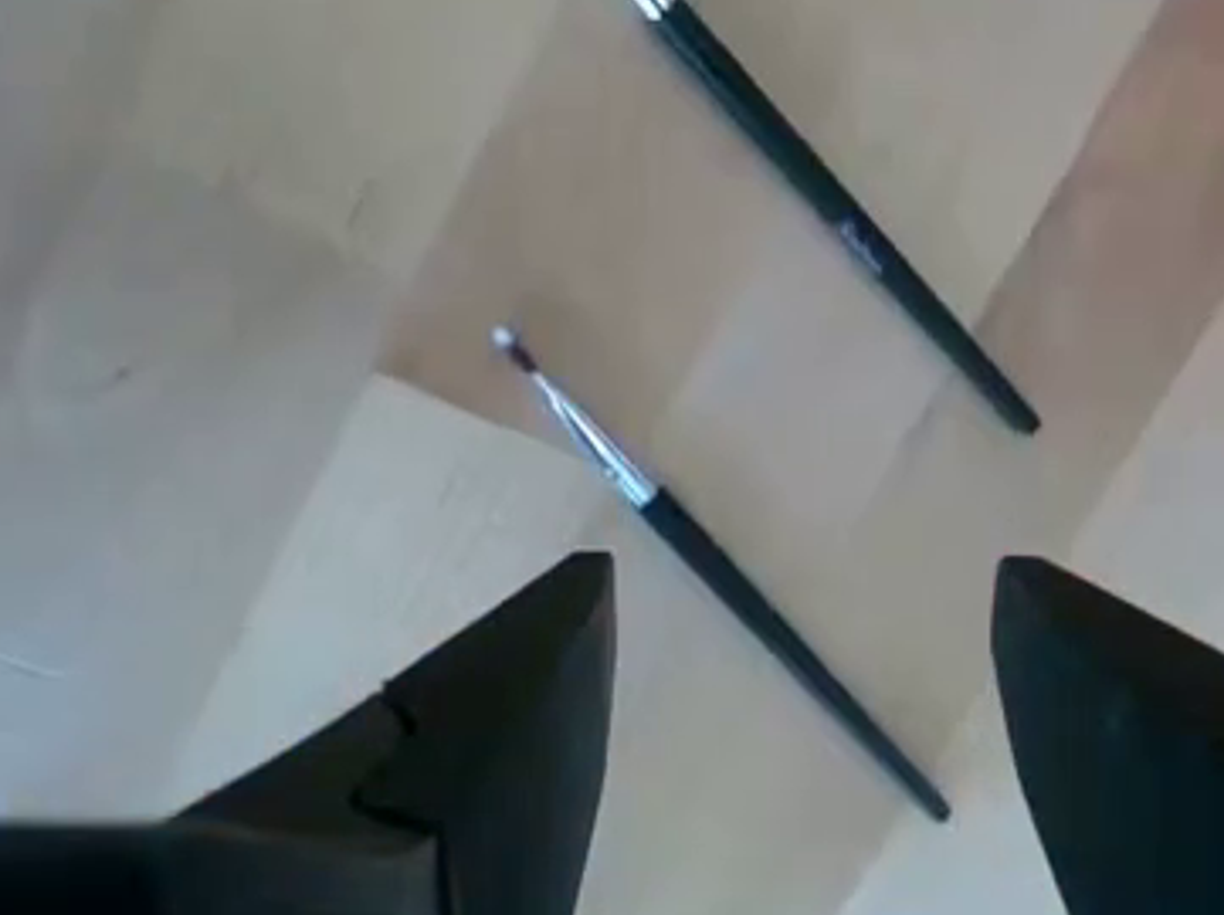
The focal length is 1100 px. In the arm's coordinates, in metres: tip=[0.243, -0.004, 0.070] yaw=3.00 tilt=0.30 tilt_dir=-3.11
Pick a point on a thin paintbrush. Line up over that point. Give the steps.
Thin paintbrush: at (639, 489)
Going straight down, the gripper lands at: (629, 373)
Error right in the picture ≈ 0.001 m
Error up in the picture ≈ -0.021 m
Picture right, in the arm's axes = (cos(yaw), sin(yaw)) = (cos(3.00), sin(3.00)) = (-0.990, 0.141)
Picture up, in the arm's axes = (-sin(yaw), cos(yaw)) = (-0.141, -0.990)
Move = error right × picture right + error up × picture up = 0.001 × (-0.990, 0.141) + (-0.021) × (-0.141, -0.990) = (0.002, 0.021) m
Goal = tip + move = (0.243, -0.004) + (0.002, 0.021) = (0.245, 0.017) m
Distance to move = √(0.002² + 0.021²) = 0.021 m
Lined up to begin with (within 0.02 m)? 0.021 ≥ 0.02, so no
